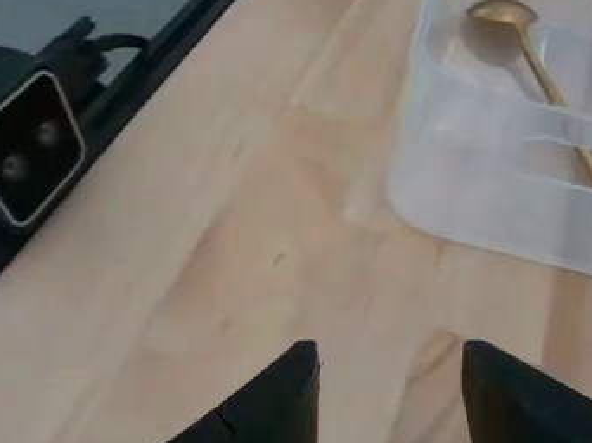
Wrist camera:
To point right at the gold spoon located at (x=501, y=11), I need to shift 7.6 cm right and 7.9 cm up.
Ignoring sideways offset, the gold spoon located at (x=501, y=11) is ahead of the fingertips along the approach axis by 25.3 cm.
